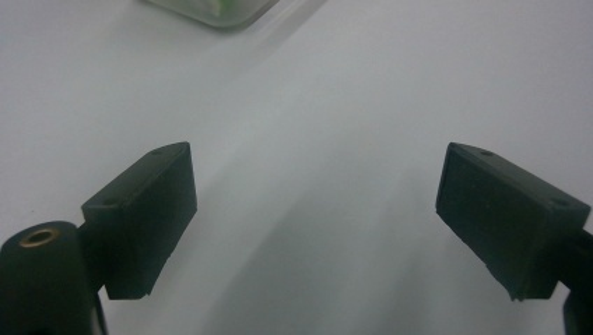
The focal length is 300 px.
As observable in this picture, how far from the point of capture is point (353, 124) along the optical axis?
146mm

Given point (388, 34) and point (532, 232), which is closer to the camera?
point (532, 232)

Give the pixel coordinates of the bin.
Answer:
(216, 11)

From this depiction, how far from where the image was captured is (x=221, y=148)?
0.15m

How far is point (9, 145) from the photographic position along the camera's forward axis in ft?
0.57

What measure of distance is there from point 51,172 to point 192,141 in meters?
0.08

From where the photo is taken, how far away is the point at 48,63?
0.22m

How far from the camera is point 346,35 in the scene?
182 mm

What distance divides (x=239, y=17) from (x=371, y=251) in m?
0.16

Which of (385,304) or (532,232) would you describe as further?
(385,304)

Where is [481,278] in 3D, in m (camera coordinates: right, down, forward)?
(0.064, 0.038, 0.103)

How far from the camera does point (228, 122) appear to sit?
15.9 cm

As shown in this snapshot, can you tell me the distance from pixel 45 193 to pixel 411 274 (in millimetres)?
175

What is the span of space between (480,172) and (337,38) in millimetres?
131

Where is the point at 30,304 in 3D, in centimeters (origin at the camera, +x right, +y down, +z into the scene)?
(-4.4, 2.3, 5.0)

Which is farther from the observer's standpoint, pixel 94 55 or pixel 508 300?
pixel 94 55

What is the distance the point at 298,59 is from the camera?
0.18m

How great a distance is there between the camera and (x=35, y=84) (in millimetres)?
204
